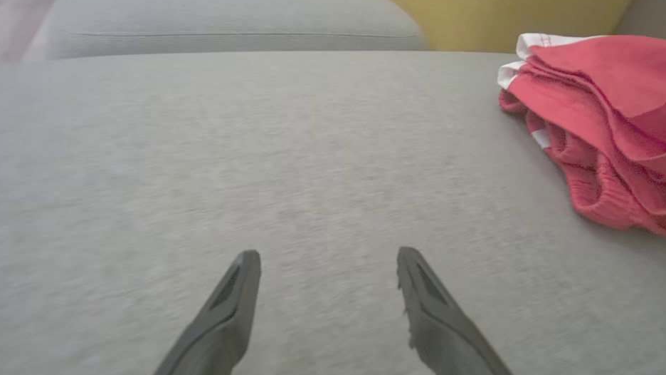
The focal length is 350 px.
Q: If I'm looking through this camera, how far away is point 305,145? Answer in metres.
A: approximately 0.194 m
Q: If I'm looking through this camera, how far away is point 460,351? Answer in metres.
A: approximately 0.068 m
Q: If I'm looking through this camera, how far away is point 35,293? Answer in metres.
A: approximately 0.111 m
Q: If I'm looking through this camera, how far away is point 23,348? Answer in metres.
A: approximately 0.097 m
Q: If I'm looking through this camera, how far away is point 467,198? Answer in metres.
A: approximately 0.178 m
